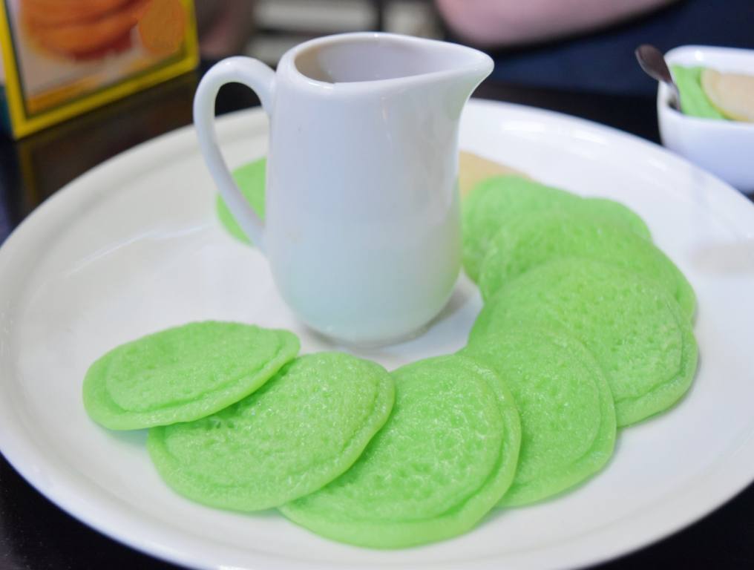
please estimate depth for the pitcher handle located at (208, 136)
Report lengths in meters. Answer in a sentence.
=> That's 0.401 m.
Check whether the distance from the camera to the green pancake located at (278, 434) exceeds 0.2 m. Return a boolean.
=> True
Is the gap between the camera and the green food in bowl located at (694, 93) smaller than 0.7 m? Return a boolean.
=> True
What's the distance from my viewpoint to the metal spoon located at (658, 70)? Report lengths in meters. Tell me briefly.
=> Roughly 0.505 m from the viewpoint.
